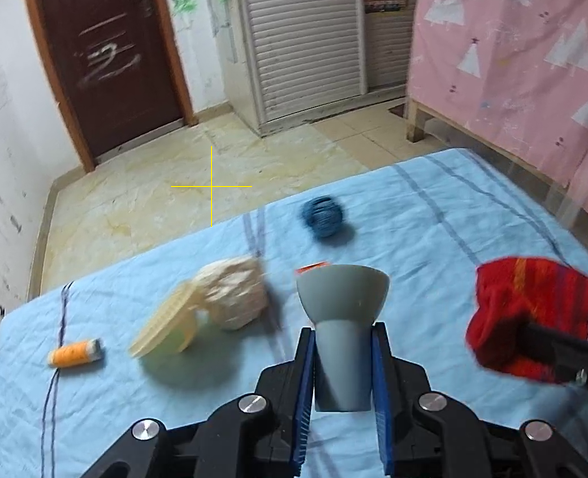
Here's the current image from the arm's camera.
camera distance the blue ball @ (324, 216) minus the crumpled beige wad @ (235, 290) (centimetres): 5.1
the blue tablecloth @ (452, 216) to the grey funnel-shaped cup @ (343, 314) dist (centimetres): 22.4
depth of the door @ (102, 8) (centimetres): 162.0
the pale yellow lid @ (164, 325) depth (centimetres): 20.5
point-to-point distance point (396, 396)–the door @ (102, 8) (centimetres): 252.3
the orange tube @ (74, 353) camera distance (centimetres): 22.8
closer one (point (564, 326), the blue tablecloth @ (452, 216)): point (564, 326)
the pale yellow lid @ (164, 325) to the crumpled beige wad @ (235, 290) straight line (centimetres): 5.4
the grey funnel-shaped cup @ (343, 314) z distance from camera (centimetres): 11.1
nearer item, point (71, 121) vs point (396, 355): point (396, 355)
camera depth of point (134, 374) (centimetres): 22.6
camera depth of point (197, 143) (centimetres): 213.0
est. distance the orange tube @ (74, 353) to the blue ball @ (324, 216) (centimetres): 23.6
